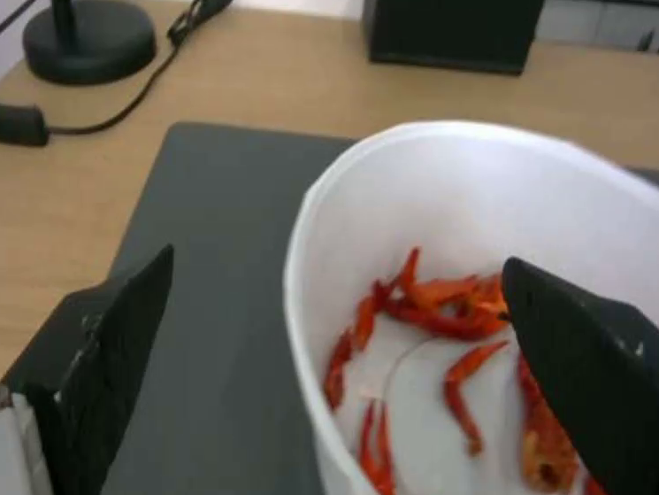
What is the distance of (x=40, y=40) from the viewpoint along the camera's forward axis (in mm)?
470

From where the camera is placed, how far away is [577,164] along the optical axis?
0.270m

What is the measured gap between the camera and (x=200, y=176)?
389mm

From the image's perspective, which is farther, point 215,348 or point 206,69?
point 206,69

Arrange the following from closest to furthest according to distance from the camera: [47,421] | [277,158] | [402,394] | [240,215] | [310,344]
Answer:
[47,421]
[310,344]
[402,394]
[240,215]
[277,158]

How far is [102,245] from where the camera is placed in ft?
1.070

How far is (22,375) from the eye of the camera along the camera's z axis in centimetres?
7.7

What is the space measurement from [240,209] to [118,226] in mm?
99

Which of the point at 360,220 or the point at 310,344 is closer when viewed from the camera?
the point at 310,344

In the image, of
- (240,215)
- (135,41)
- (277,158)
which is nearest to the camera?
(240,215)

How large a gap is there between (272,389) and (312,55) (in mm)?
396

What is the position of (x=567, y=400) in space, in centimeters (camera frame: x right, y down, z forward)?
(5.2, 2.5, 9.6)

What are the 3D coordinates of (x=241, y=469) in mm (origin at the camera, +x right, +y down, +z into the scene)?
(-50, 94, 236)

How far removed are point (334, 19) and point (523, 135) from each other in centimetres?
44.4

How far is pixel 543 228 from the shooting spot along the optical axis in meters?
0.281

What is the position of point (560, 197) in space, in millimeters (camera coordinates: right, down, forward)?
(143, -23, 275)

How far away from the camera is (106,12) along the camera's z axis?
0.529 metres

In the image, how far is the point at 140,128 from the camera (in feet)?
1.407

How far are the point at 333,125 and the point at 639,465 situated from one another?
0.415 metres

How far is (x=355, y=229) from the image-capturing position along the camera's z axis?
0.864 ft

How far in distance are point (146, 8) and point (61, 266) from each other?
0.416m

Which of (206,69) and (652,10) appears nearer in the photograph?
(206,69)

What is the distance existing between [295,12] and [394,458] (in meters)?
0.558
